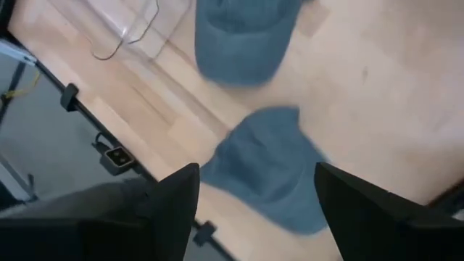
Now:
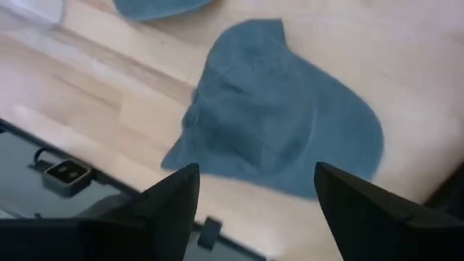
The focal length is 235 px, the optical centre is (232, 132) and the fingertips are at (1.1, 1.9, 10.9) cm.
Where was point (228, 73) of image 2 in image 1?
[257, 130]
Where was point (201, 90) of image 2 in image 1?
[235, 134]
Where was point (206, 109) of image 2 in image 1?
[235, 147]
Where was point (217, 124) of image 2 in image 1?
[240, 159]
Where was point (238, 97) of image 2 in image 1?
[259, 148]
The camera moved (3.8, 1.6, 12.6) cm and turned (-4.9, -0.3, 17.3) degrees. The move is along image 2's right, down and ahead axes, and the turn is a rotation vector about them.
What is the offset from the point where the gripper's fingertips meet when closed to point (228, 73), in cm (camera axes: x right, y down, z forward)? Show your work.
In image 1: (257, 130)
Lens distortion: small
Corrected for the turn = (257, 130) rotated by (4.9, 0.3, -17.3) degrees = (254, 103)
Disparity in y = 103 - 73 = 30 px
Pixels from centre = 103 - 132 = -29 px
Depth = (focal length × move down - pixels from centre × move ahead) / disparity = (235 × 1.6 - (-29) × 12.6) / 30 = (376 - (-365.4)) / 30 = 741.4 / 30 = 24.7 cm
Right of the camera = (x - centre x) × depth / focal length = (228 - 232) × 24.7 / 235 = -0.4 cm
Down from the camera = (y - centre y) × depth / focal length = (73 - 132) × 24.7 / 235 = -6.2 cm
From the fingertips = (right, down, depth) - fingertips = (-0.4, -6.2, 24.7) - (1.1, 1.9, 10.9) = (-1.5, -8.1, 13.8) cm
Is that point where the fingertips would close? no
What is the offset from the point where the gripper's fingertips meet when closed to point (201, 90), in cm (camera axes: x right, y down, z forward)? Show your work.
In image 1: (235, 134)
Lens distortion: small
Corrected for the turn = (235, 134) rotated by (4.9, 0.3, -17.3) degrees = (234, 113)
Disparity in x = 234 - 201 = 33 px
Pixels from centre = 234 - 232 = 2 px
Depth = (focal length × move right - pixels from centre × move ahead) / disparity = (235 × 3.8 - 2 × 12.6) / 33 = (893 - 25.2) / 33 = 867.8 / 33 = 26.3 cm
Right of the camera = (x - centre x) × depth / focal length = (201 - 232) × 26.3 / 235 = -3.5 cm
Down from the camera = (y - centre y) × depth / focal length = (90 - 132) × 26.3 / 235 = -4.7 cm
From the fingertips = (right, down, depth) - fingertips = (-3.5, -4.7, 26.3) - (1.1, 1.9, 10.9) = (-4.6, -6.6, 15.4) cm
Is that point where the fingertips would close? no
